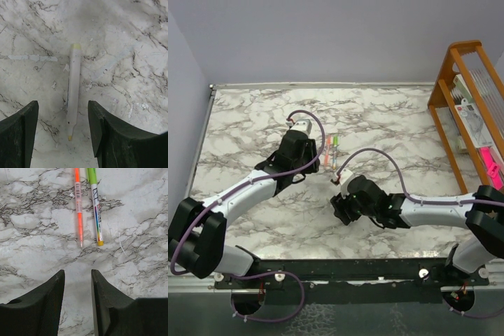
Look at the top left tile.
1. gripper aperture needed for the whitish yellow-tipped pen seen at x=74, y=91 (millimetres)?
13 mm
2. wondering how long the whitish yellow-tipped pen seen at x=74, y=91 is
Use millimetres.
116 mm
3. How far back from the lens is the shiny marble worktop seen at x=148, y=52 (millimetres)?
172 mm
